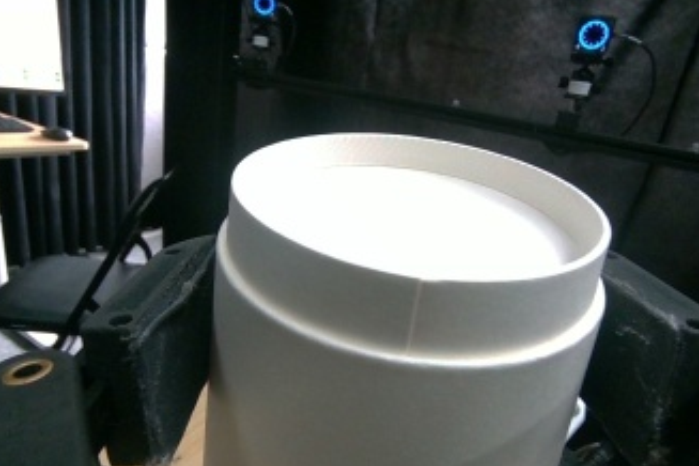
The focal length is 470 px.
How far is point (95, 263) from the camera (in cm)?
133.9
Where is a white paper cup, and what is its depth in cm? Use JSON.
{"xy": [411, 289], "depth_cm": 5.6}
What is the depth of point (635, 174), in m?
1.04
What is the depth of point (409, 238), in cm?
7.6
